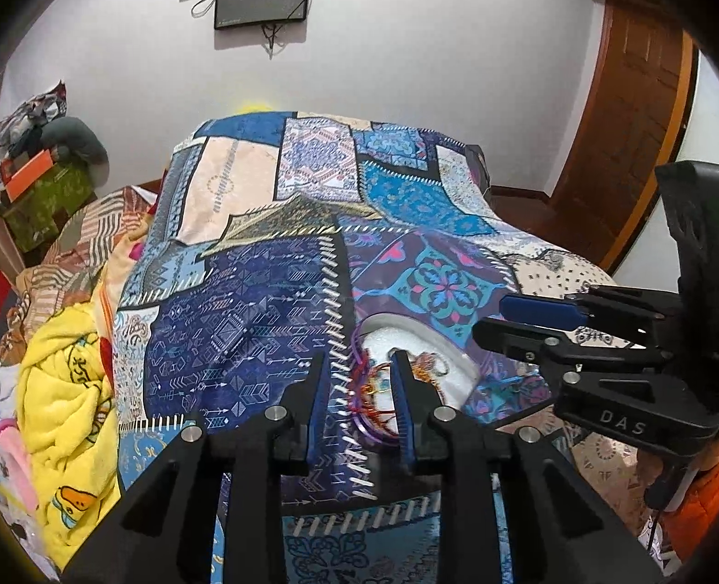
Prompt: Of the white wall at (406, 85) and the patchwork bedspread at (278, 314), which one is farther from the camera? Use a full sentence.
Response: Comparing the white wall at (406, 85) and the patchwork bedspread at (278, 314), the more distant object is the white wall.

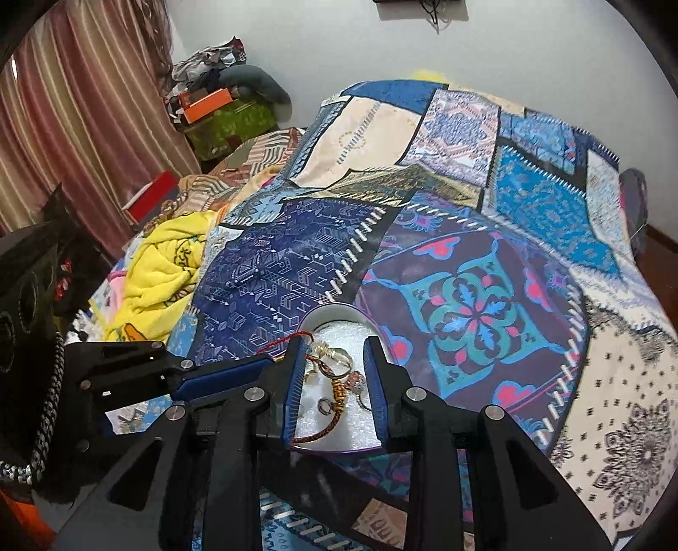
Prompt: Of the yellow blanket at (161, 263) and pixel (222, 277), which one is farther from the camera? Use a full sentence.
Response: Comparing the yellow blanket at (161, 263) and pixel (222, 277), the more distant object is the yellow blanket at (161, 263).

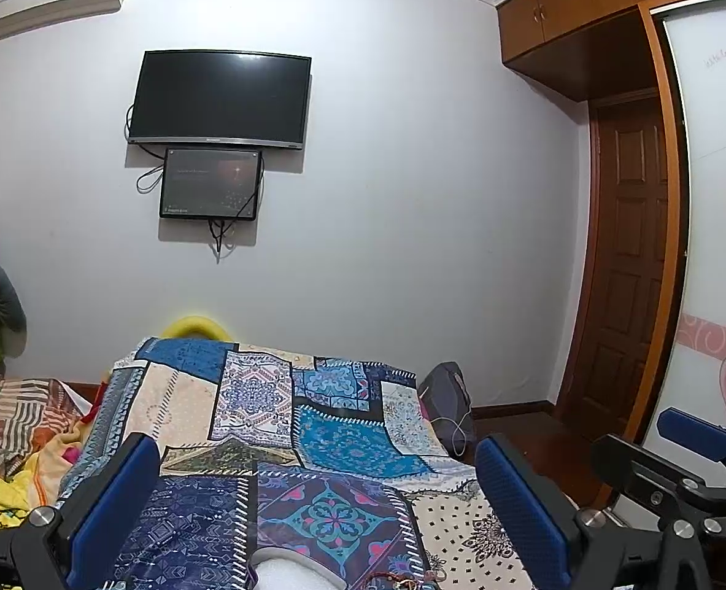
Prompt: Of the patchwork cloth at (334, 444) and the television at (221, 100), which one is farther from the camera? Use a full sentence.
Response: Comparing the patchwork cloth at (334, 444) and the television at (221, 100), the more distant object is the television.

